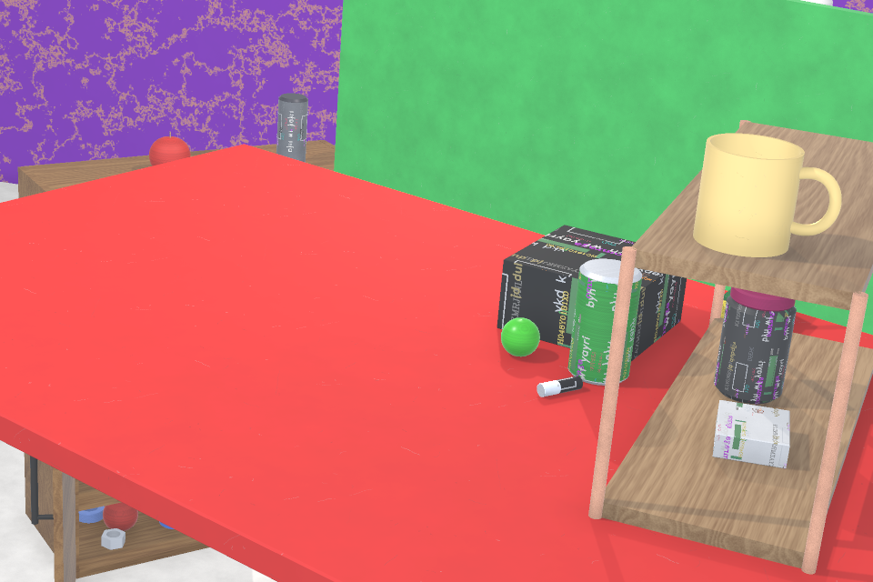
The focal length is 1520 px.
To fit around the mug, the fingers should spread 0.12 m.
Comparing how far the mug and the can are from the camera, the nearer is the mug.
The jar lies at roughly 1.53 m from the camera.
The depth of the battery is 1.58 m.
